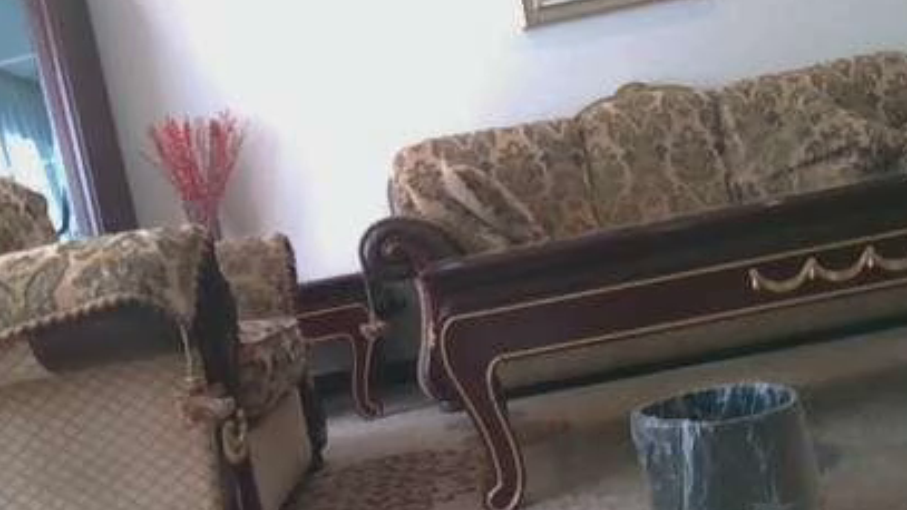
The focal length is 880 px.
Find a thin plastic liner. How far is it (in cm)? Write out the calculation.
Pixel: (727, 455)
Edges: (644, 468), (813, 448)
Apparent span = √((813 − 644)² + (468 − 448)²) = 170 px
True span ≈ 21.6 cm
Distance from the camera = focal length × true span / apparent span = 880 × 21.6 / 170 = 111.8 cm
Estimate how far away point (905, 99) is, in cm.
326.0
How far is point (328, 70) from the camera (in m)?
3.678
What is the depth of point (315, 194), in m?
3.743
